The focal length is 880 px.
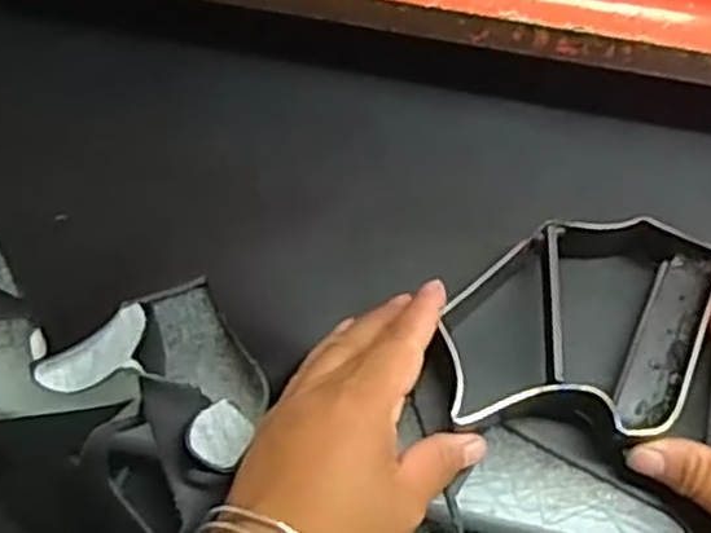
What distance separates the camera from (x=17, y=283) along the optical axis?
0.44m

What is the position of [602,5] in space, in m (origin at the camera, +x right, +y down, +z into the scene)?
(0.123, -0.129, 0.431)

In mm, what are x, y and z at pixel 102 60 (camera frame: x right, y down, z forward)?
(-143, -117, 499)

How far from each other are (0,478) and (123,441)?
6.6 cm

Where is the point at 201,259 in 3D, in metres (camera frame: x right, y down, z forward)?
(-0.077, -0.004, 0.442)

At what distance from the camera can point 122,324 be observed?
0.42 m

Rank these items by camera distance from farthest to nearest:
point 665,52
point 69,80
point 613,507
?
point 69,80 → point 665,52 → point 613,507

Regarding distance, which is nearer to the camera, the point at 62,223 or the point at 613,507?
the point at 613,507

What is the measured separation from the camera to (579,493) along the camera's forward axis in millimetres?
399

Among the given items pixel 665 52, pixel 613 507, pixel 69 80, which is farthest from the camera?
pixel 69 80

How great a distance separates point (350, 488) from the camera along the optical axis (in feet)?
1.11

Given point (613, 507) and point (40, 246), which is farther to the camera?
point (40, 246)

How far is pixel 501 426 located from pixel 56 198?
254mm

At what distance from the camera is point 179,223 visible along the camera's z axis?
45.2cm

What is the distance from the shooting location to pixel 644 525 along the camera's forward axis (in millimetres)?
391

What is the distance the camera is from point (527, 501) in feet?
1.30

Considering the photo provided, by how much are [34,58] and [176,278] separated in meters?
0.17

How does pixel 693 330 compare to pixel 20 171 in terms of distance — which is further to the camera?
pixel 20 171

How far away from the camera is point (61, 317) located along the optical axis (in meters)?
0.42

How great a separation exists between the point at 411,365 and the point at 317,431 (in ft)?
0.16

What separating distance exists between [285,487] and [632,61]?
27.4 centimetres

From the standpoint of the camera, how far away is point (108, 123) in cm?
48.5

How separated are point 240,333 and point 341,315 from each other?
0.05 m
